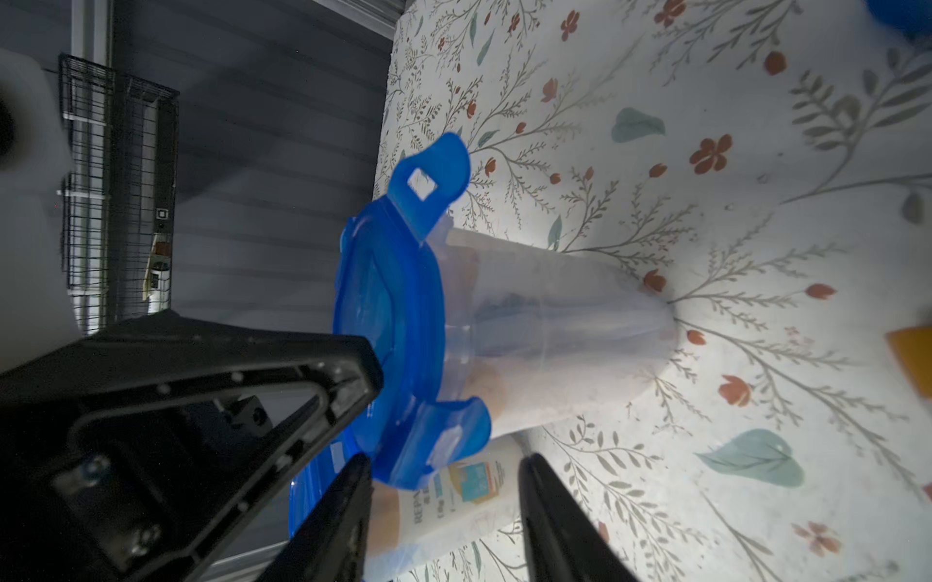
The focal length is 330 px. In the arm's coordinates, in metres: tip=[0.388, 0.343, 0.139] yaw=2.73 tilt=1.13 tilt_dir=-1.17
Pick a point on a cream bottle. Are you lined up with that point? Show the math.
Cream bottle: pixel (455, 498)
Spot straight below the gripper: (665, 427)
Offset right in the image ≈ -0.091 m
Offset up in the image ≈ -0.045 m
Image right, in the arm's axes = (cos(yaw), sin(yaw)) = (cos(2.73), sin(2.73)) = (-0.916, 0.400)
Image up, in the arm's axes = (-sin(yaw), cos(yaw)) = (-0.400, -0.916)
Move = offset right * image right + offset up * image up = -0.091 * (-0.916, 0.400) + (-0.045) * (-0.400, -0.916) = (0.101, 0.005) m
Goal = tip + move = (0.388, 0.343) + (0.101, 0.005) = (0.489, 0.348) m
Length of the move = sqrt(0.101^2 + 0.005^2) = 0.101 m
Lined up (within 0.02 m)? 0.101 >= 0.02, so no
